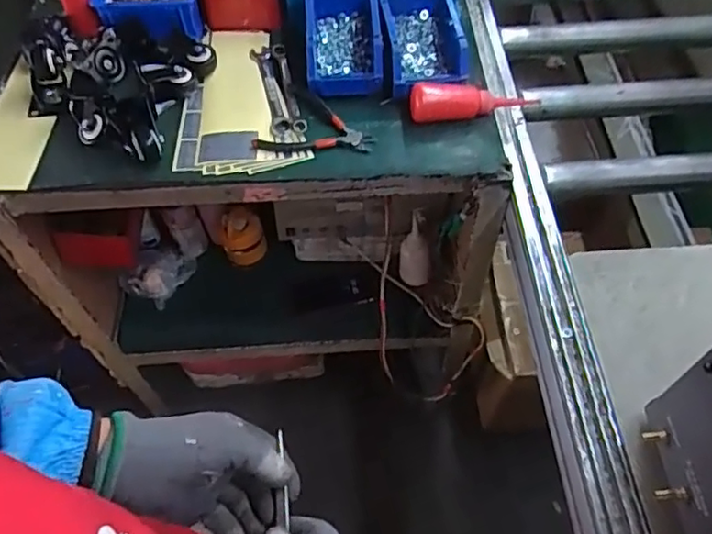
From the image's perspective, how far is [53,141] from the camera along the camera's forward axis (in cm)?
78.9

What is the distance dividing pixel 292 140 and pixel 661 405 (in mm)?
514

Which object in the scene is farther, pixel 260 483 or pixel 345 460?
pixel 345 460

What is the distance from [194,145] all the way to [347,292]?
47.4cm

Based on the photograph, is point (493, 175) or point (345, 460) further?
point (345, 460)

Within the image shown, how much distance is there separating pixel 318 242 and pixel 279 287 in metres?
0.11

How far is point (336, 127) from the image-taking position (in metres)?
0.79

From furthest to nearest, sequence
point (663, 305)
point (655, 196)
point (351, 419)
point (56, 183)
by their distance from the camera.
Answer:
1. point (351, 419)
2. point (655, 196)
3. point (56, 183)
4. point (663, 305)

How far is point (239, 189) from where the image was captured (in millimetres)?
764

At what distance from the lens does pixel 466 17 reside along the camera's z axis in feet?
3.05

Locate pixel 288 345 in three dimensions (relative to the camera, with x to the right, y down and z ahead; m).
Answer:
(-0.122, 0.142, 1.112)

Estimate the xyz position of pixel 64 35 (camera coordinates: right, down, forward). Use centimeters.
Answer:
(-41.4, -32.9, 87.0)

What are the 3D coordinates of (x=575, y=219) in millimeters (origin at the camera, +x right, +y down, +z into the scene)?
(455, -98, 1267)

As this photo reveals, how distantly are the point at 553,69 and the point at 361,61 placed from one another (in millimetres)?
583

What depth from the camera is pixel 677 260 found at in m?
0.70

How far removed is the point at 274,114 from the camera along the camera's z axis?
0.81m

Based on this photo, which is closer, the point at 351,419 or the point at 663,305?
the point at 663,305

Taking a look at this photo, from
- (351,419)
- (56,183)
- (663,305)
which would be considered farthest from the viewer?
(351,419)

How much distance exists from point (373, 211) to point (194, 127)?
389 mm

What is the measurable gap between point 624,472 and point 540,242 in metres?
0.27

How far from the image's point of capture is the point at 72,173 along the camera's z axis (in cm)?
75.3

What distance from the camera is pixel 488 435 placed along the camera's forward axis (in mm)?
1381

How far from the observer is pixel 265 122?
0.80 meters
